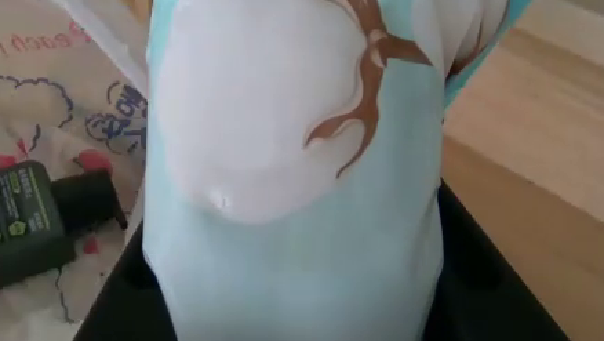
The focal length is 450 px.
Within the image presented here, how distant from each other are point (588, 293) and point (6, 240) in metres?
0.381

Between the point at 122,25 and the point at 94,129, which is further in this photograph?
the point at 94,129

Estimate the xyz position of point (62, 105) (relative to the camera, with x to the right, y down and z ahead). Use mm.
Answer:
(-183, -50, 332)

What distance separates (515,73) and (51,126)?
0.340 m

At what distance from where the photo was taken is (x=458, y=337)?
0.070 m

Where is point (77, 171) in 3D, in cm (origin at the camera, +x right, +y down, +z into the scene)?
(-15.3, 0.1, 29.7)

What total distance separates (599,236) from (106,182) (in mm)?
367

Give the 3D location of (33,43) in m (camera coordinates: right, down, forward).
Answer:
(-0.192, -0.091, 0.308)

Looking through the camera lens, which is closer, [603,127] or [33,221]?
[33,221]

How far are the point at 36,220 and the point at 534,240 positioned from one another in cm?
34.5

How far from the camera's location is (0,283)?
9.56 inches

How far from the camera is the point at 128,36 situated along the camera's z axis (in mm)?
226

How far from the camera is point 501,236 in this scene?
0.356 m

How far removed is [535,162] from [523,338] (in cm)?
32.6

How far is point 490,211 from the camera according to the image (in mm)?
368

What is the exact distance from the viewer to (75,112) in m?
0.333

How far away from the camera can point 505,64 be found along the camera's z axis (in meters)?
0.335

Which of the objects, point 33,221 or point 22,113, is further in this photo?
point 22,113

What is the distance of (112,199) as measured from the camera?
10.78 inches

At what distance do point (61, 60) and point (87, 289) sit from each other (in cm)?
16.9

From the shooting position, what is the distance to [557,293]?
0.333 meters
